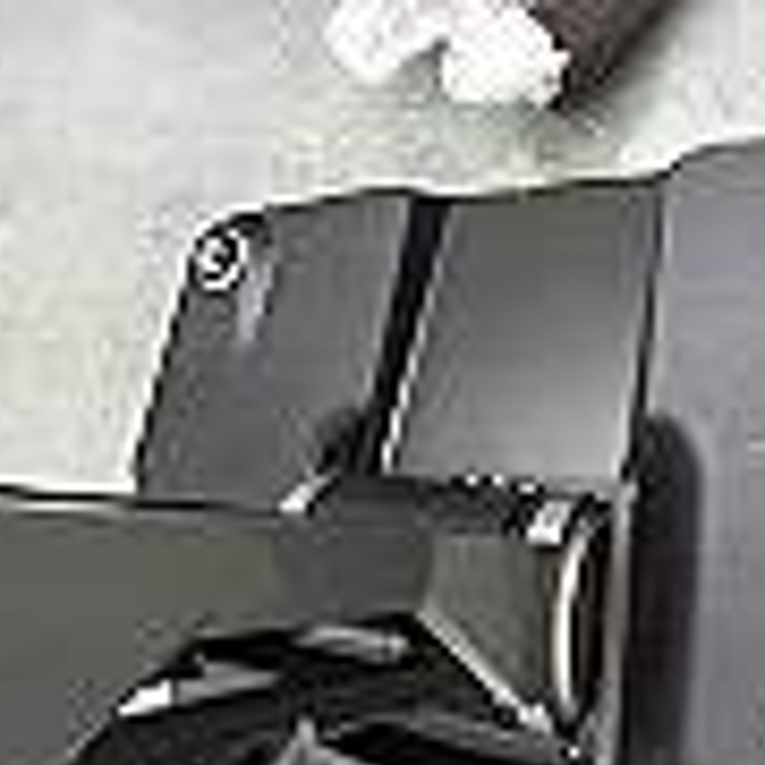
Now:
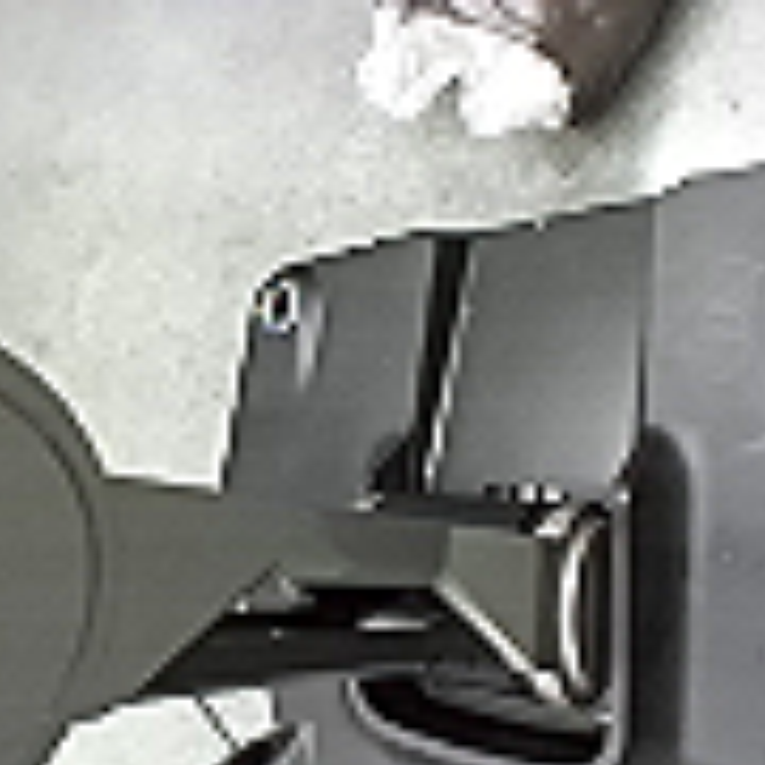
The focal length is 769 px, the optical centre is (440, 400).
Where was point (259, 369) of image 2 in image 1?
[192, 326]
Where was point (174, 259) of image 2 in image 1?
[100, 217]
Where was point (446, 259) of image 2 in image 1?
[421, 220]
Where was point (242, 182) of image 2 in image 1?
[186, 141]
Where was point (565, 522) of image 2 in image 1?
[560, 525]
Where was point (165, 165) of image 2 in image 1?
[101, 116]
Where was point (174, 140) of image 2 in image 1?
[113, 89]
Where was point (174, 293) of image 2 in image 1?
[97, 254]
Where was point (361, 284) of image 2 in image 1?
[320, 241]
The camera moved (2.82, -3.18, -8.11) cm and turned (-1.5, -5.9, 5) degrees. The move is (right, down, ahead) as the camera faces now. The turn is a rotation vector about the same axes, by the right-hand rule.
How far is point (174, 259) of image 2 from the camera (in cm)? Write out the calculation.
Match in image 1: (100, 217)
Lens distortion: small
Corrected for the turn = (100, 217) rotated by (1.5, 5.9, -5) degrees = (174, 229)
Shift in y = 229 - 259 = -30 px
Pixels from centre = 229 - 400 = -171 px
Depth = (focal length × move down - pixels from centre × move ahead) / shift = (769 × (-3.18) - (-171) × (-8.11)) / (-30) = (-2445.42 - 1386.81) / (-30) = -3832.23 / (-30) = 127.7 cm
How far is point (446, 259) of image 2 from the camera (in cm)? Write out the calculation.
Match in image 1: (421, 220)
Lens distortion: small
Corrected for the turn = (421, 220) rotated by (1.5, 5.9, -5) degrees = (484, 197)
Shift in y = 197 - 259 = -62 px
Pixels from centre = 197 - 400 = -203 px
Depth = (focal length × move down - pixels from centre × move ahead) / shift = (769 × (-3.18) - (-203) × (-8.11)) / (-62) = (-2445.42 - 1646.33) / (-62) = -4091.75 / (-62) = 66.0 cm
